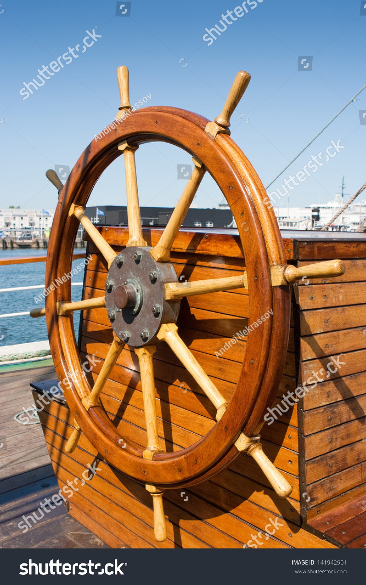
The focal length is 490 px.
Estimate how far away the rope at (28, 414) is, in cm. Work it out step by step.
Edge pixels: (14, 417), (39, 417)
Real size: about 16.9 cm
Size in the image = 39 - 14 = 25 px
Depth = focal length * real size / size in the image = 490 * 16.9 / 25 = 331.2 cm
